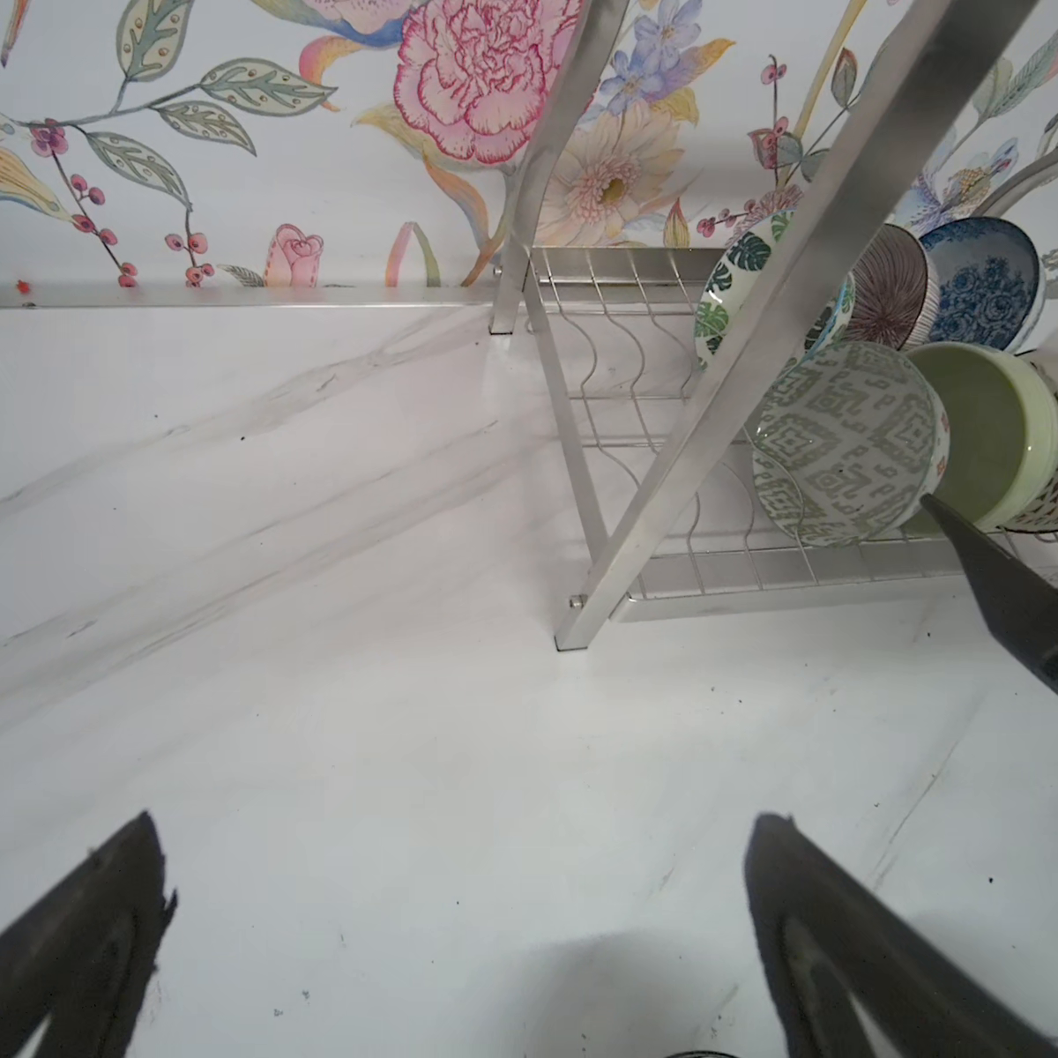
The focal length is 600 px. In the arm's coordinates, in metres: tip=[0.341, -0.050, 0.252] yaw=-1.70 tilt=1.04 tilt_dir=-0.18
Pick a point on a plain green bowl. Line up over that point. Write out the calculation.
Plain green bowl: at (997, 398)
Spot straight below the gripper: (408, 906)
Offset right in the picture ≈ 0.318 m
Offset up in the picture ≈ 0.220 m
Picture right, in the arm's axes = (cos(yaw), sin(yaw)) = (cos(-1.70), sin(-1.70)) = (-0.129, -0.992)
Picture up, in the arm's axes = (-sin(yaw), cos(yaw)) = (0.992, -0.129)
Move = offset right × picture right + offset up × picture up = 0.318 × (-0.129, -0.992) + 0.220 × (0.992, -0.129) = (0.177, -0.344) m
Target = tip + move = (0.341, -0.050) + (0.177, -0.344) = (0.518, -0.394) m
Length of the move = √(0.177² + (-0.344)²) = 0.387 m
Lined up to begin with (within 0.02 m)? 0.387 ≥ 0.02, so no
